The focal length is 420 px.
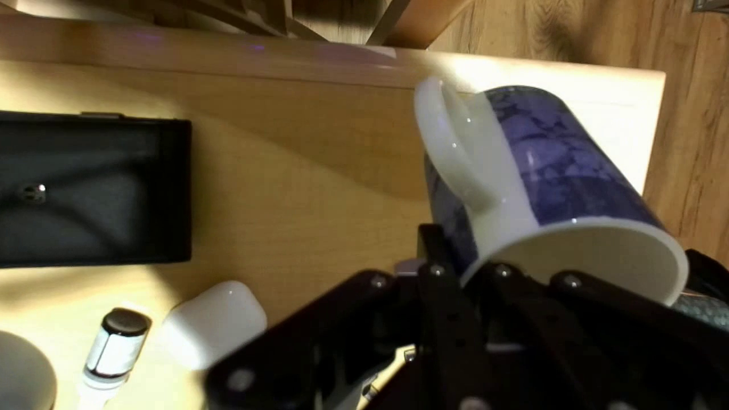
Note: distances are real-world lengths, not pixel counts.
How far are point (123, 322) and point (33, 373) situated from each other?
0.191 feet

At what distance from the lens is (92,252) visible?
23.2 cm

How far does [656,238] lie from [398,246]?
171mm

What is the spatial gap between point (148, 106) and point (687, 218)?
1.507m

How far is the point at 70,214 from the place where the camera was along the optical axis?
22.6cm

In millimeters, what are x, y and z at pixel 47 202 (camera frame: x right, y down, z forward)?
(-171, -2, 223)

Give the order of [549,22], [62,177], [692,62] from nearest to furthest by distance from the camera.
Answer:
[62,177]
[549,22]
[692,62]

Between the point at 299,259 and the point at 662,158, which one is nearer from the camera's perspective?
the point at 299,259

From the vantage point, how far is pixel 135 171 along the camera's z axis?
8.94 inches

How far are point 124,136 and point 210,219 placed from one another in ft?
0.222

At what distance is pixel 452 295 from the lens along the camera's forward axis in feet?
0.354

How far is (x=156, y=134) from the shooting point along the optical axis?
8.94 inches

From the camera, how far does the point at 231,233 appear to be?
0.266 metres

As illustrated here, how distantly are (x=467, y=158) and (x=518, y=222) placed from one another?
0.025 metres

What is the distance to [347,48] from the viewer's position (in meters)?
0.254

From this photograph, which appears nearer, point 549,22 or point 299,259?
point 299,259

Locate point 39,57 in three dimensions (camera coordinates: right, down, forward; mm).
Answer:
(-180, -82, 230)

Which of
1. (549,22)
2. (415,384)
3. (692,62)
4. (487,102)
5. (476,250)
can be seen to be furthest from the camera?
(692,62)

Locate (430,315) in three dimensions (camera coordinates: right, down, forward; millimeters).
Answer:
(15, 26, 98)

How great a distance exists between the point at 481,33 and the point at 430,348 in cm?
109.3

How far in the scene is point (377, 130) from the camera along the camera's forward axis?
0.265 m

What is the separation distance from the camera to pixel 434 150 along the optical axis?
13.4 centimetres

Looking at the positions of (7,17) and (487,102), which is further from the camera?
(7,17)
